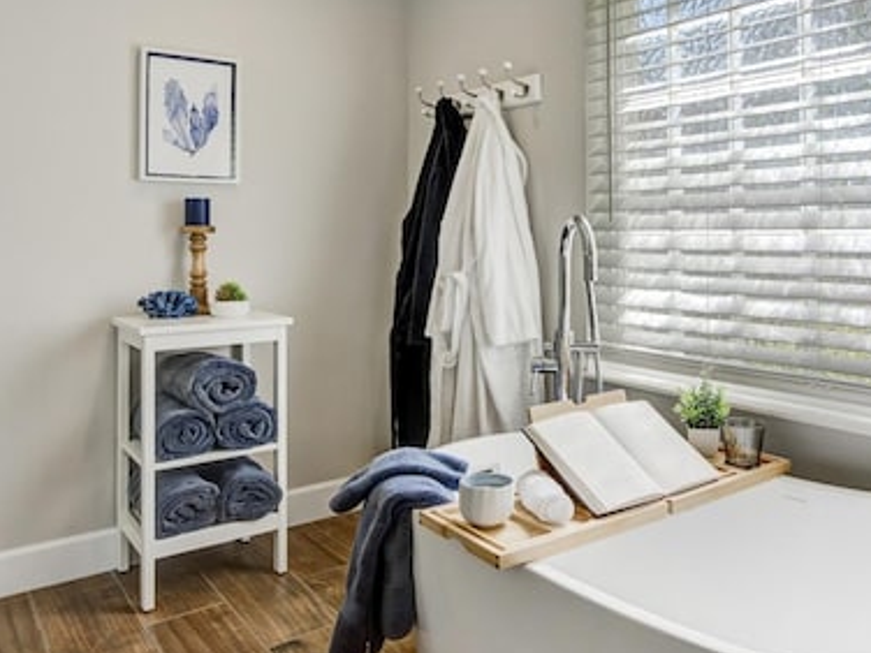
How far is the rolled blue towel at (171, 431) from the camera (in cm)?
241.6
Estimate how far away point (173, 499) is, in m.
2.432
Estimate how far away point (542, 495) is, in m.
1.548
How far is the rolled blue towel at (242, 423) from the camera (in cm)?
252.9
